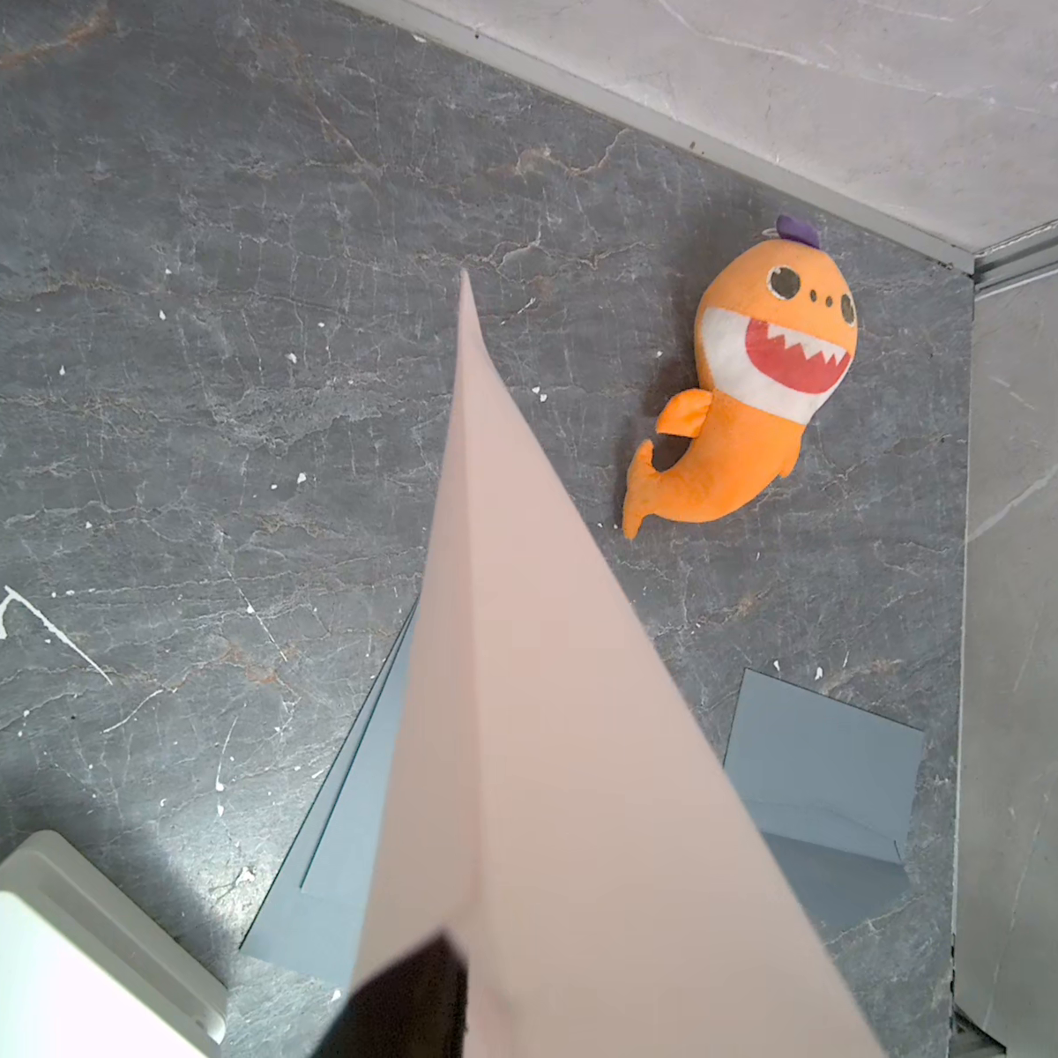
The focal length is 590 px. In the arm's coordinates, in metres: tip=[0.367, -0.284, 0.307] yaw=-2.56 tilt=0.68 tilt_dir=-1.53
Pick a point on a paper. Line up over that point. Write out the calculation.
Paper: pixel (574, 850)
Spot straight below the gripper: (329, 640)
Error right in the picture ≈ 0.004 m
Error up in the picture ≈ 0.004 m
Picture right, in the arm's axes = (cos(yaw), sin(yaw)) = (cos(-2.56), sin(-2.56)) = (-0.836, -0.549)
Picture up, in the arm's axes = (-sin(yaw), cos(yaw)) = (0.549, -0.836)
Move = error right × picture right + error up × picture up = 0.004 × (-0.836, -0.549) + 0.004 × (0.549, -0.836) = (-0.001, -0.006) m
New position = tip + move = (0.367, -0.284) + (-0.001, -0.006) = (0.366, -0.290) m
Distance to move = √((-0.001)² + (-0.006)²) = 0.006 m
Already lined up (within 0.02 m)? 0.006 < 0.02, so yes
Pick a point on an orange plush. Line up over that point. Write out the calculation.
Orange plush: pixel (779, 317)
Spot straight below the gripper: (329, 640)
Error right in the picture ≈ 0.277 m
Error up in the picture ≈ 0.198 m
Picture right, in the arm's axes = (cos(yaw), sin(yaw)) = (cos(-2.56), sin(-2.56)) = (-0.836, -0.549)
Picture up, in the arm's axes = (-sin(yaw), cos(yaw)) = (0.549, -0.836)
Move = error right × picture right + error up × picture up = 0.277 × (-0.836, -0.549) + 0.198 × (0.549, -0.836) = (-0.123, -0.318) m
New position = tip + move = (0.367, -0.284) + (-0.123, -0.318) = (0.244, -0.602) m
Distance to move = √((-0.123)² + (-0.318)²) = 0.341 m
Already lined up (within 0.02 m)? 0.341 ≥ 0.02, so no
